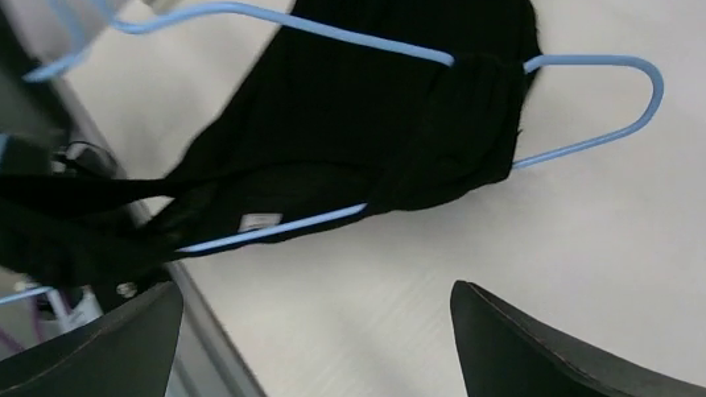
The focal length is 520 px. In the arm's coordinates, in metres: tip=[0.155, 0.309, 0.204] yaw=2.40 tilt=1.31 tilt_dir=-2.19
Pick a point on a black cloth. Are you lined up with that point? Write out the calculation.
Black cloth: at (333, 124)
Spot straight below the gripper: (451, 378)
Gap right in the image: about -0.063 m
Gap up in the image: about 0.184 m
Image right, in the arm's axes = (cos(yaw), sin(yaw)) = (cos(2.40), sin(2.40)) = (-0.737, 0.675)
Image up, in the arm's axes = (-sin(yaw), cos(yaw)) = (-0.675, -0.737)
Move = gap right * image right + gap up * image up = -0.063 * (-0.737, 0.675) + 0.184 * (-0.675, -0.737) = (-0.078, -0.178) m
New position = tip + move = (0.155, 0.309) + (-0.078, -0.178) = (0.077, 0.131) m
Length of the move = sqrt((-0.078)^2 + (-0.178)^2) = 0.194 m
Lined up (within 0.02 m)? 0.194 >= 0.02, so no
